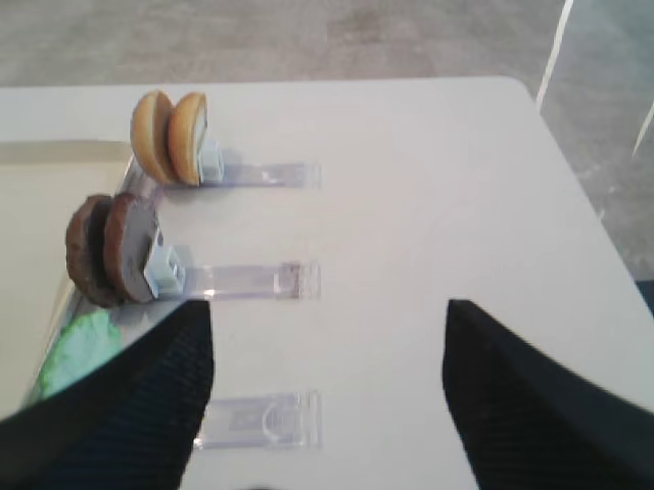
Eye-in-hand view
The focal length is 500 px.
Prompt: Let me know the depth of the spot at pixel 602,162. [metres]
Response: 1.68

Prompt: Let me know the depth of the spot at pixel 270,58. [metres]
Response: 2.12

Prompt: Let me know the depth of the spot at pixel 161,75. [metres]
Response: 2.04

